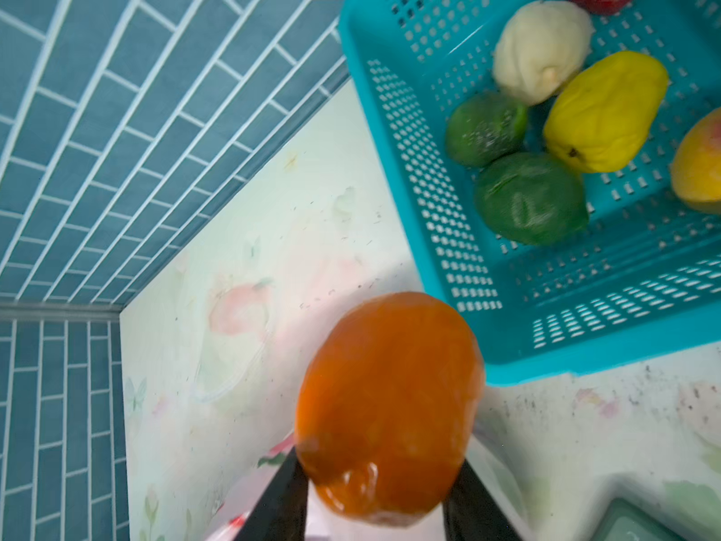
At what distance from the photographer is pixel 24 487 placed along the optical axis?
58.9 cm

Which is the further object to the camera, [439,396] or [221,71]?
[221,71]

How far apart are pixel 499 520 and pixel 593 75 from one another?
10.47 inches

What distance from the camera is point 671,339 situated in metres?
0.140

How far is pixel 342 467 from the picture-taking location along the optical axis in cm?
7.0

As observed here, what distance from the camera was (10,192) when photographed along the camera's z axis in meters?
0.471

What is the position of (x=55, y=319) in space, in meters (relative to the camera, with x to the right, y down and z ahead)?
(-0.716, 0.108, 0.732)

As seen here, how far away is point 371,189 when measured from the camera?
38.5 centimetres

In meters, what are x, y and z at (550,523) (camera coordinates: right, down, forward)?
(0.155, 0.193, 0.236)

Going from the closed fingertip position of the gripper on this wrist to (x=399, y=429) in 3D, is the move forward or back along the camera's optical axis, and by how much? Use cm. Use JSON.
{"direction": "back", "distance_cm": 2.2}

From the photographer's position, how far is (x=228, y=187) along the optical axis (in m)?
0.587

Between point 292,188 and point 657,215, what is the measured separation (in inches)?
16.46

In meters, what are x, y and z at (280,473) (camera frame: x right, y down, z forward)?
(-0.021, 0.050, 0.078)

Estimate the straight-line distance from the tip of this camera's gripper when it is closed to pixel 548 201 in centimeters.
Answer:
20.8

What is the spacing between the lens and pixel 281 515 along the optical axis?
0.066 m

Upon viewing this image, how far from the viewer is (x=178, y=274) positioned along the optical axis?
0.647m

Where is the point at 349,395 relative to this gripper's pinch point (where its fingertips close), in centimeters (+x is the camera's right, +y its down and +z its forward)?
(-0.5, -2.4, -1.7)

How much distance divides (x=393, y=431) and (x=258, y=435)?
450 millimetres

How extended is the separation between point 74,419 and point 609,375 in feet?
3.197

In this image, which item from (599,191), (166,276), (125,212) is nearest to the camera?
(599,191)

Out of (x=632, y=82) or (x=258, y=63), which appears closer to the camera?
(x=632, y=82)

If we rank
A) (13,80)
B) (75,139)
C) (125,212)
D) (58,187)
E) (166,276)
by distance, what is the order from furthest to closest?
(166,276), (125,212), (58,187), (75,139), (13,80)

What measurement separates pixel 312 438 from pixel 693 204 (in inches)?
10.74

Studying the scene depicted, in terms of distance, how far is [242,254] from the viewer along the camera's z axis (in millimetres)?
524

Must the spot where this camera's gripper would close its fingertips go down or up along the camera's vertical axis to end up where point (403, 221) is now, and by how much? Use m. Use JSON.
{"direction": "up", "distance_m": 0.088}

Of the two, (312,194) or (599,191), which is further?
(312,194)

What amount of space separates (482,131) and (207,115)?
15.44 inches
